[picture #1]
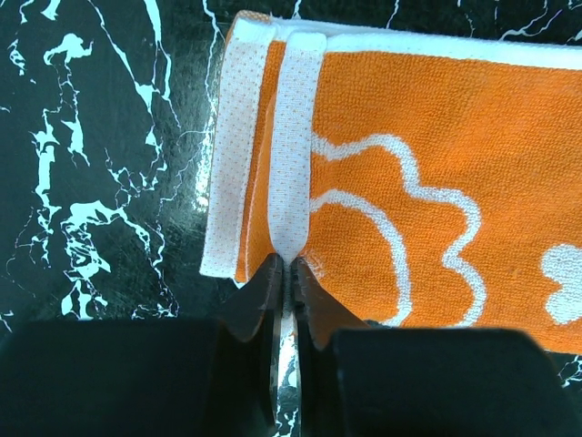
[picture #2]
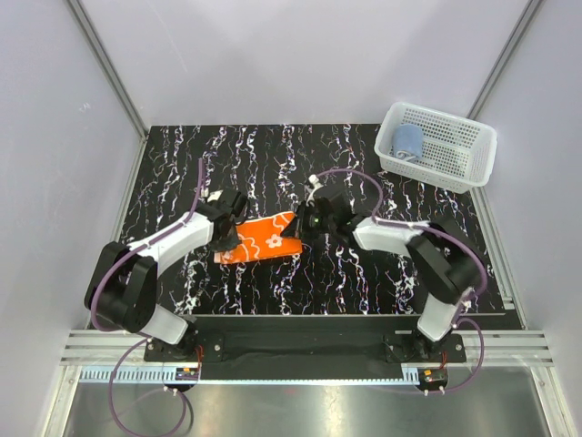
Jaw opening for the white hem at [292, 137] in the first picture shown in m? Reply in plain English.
Around 0.016 m, I'd say.
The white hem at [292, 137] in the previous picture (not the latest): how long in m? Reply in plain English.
Probably 0.086 m.
